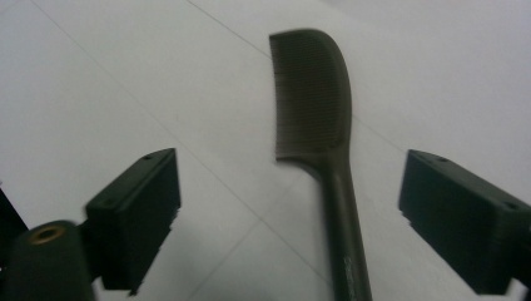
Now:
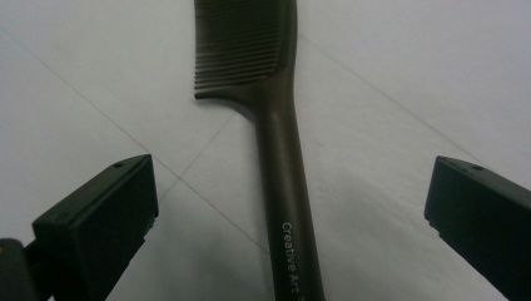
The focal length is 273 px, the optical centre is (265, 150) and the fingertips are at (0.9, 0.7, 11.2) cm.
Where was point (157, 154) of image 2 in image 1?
[245, 200]
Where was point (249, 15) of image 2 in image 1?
[317, 100]
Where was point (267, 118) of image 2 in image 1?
[331, 179]
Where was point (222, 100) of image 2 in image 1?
[294, 162]
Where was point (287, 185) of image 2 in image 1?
[346, 230]
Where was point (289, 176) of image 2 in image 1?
[348, 223]
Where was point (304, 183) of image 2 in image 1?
[359, 229]
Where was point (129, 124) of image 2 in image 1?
[225, 176]
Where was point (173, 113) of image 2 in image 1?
[257, 170]
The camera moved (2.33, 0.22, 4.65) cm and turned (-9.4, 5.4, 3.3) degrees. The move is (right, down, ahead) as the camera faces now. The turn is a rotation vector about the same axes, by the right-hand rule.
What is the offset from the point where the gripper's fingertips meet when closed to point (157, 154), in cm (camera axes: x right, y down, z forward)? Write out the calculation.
Same point in image 1: (245, 200)
Lens distortion: small
Corrected for the turn = (245, 200) rotated by (9.4, -5.4, -3.3) degrees = (221, 157)
Shift in x = 221 - 157 = 64 px
Pixels from centre = 221 - 265 = -44 px
Depth = (focal length * move right - pixels from centre * move ahead) / shift = (273 * 2.33 - (-44) * 4.65) / 64 = (636.09 - (-204.6)) / 64 = 840.69 / 64 = 13.1 cm
Right of the camera = (x - centre x) * depth / focal length = (157 - 265) * 13.1 / 273 = -5.2 cm
Down from the camera = (y - centre y) * depth / focal length = (154 - 150) * 13.1 / 273 = 0.2 cm
Offset = (right, down, depth) - fingertips = (-5.2, 0.2, 13.1) - (0.9, 0.7, 11.2) = (-6.1, -0.5, 1.9) cm
Would the fingertips close on that exact spot? no
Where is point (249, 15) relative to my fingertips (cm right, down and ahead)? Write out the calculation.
Same point in image 1: (317, 100)
Lens distortion: small
Corrected for the turn = (317, 100) rotated by (9.4, -5.4, -3.3) degrees = (288, 51)
Shift in x = 288 - 249 = 39 px
Pixels from centre = 288 - 265 = 23 px
Depth = (focal length * move right - pixels from centre * move ahead) / shift = (273 * 2.33 - 23 * 4.65) / 39 = (636.09 - 106.95) / 39 = 529.14 / 39 = 13.6 cm
Right of the camera = (x - centre x) * depth / focal length = (249 - 265) * 13.6 / 273 = -0.8 cm
Down from the camera = (y - centre y) * depth / focal length = (15 - 150) * 13.6 / 273 = -6.7 cm
Offset = (right, down, depth) - fingertips = (-0.8, -6.7, 13.6) - (0.9, 0.7, 11.2) = (-1.7, -7.4, 2.4) cm
Would the fingertips close on that exact spot? no
